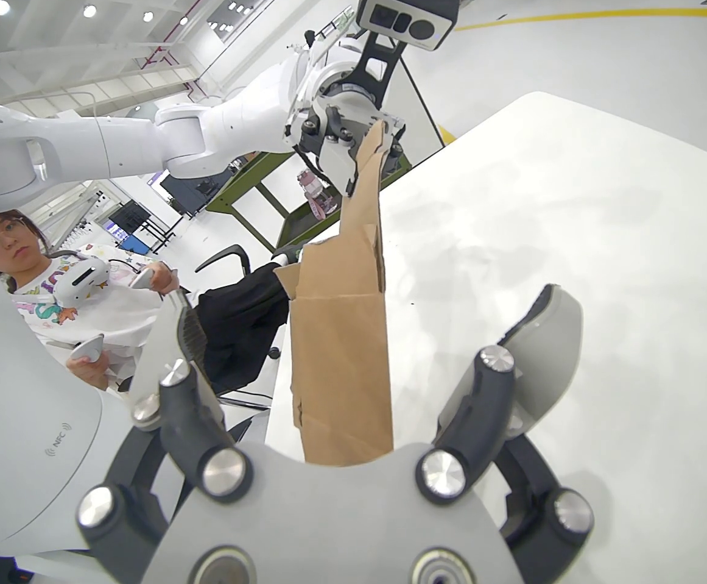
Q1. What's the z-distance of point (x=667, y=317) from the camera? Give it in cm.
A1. 20.6 centimeters

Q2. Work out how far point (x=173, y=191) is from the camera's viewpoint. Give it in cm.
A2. 394.6 centimeters

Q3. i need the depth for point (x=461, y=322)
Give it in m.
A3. 0.326 meters

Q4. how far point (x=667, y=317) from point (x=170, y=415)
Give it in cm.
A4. 31.8 centimeters

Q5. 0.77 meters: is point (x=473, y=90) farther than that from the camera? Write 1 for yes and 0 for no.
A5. 1

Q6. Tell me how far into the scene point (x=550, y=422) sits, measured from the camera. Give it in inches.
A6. 8.8 inches

